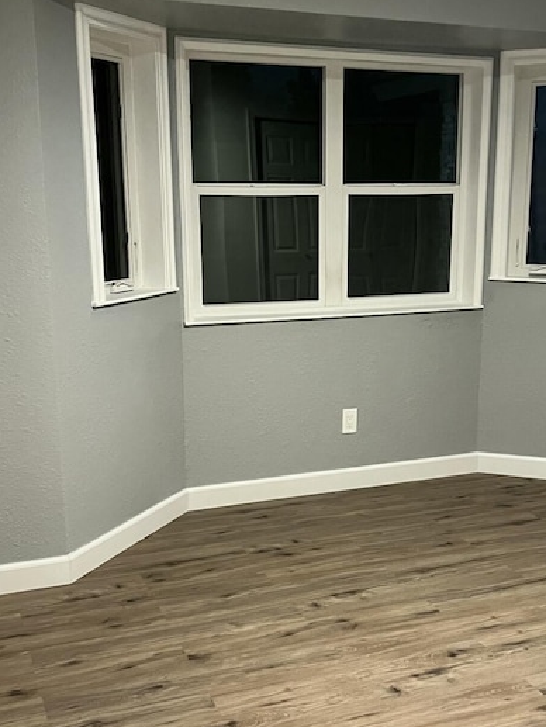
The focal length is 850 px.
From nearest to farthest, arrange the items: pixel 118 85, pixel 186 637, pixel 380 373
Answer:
pixel 186 637 → pixel 118 85 → pixel 380 373

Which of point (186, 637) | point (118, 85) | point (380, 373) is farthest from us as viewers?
point (380, 373)

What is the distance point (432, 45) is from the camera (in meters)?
3.95

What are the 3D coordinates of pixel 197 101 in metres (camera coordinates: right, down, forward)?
(-0.34, -1.19, 3.84)

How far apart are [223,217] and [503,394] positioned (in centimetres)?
174

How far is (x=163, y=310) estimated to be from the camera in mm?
3775

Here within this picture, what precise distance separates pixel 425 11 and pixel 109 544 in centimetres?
257

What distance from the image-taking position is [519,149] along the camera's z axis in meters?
4.29

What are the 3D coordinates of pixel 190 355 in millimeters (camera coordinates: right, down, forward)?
(-380, -40, 3954)

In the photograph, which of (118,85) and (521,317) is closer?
(118,85)

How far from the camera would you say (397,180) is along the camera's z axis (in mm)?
4220

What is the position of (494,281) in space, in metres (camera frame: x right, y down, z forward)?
(1.15, -0.42, 4.33)

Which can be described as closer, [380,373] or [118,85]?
[118,85]

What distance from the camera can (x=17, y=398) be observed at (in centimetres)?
317

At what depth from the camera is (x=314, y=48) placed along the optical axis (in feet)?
12.7

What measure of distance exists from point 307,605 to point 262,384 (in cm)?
122

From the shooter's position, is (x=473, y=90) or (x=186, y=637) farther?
(x=473, y=90)

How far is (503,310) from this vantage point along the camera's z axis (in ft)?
14.3

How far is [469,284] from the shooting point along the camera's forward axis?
4367mm

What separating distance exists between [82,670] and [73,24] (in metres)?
2.26

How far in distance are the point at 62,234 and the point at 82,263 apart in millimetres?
151

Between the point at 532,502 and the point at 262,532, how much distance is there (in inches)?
53.2

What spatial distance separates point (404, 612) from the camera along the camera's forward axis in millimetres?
3086
